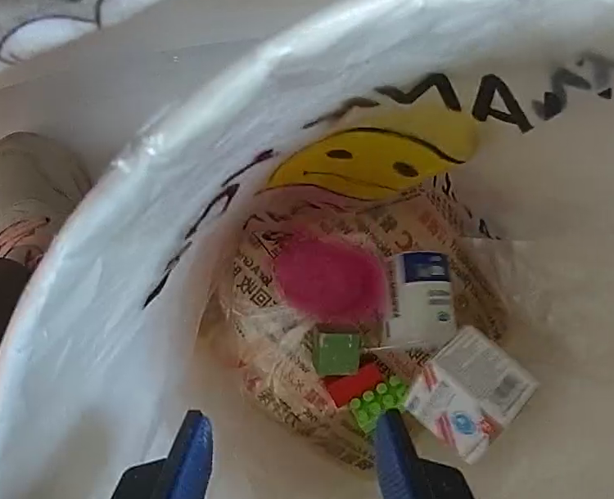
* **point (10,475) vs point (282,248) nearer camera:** point (10,475)
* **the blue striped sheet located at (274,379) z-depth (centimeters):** not visible
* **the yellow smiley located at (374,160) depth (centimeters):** 20
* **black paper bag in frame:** no
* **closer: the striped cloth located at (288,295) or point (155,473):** not visible
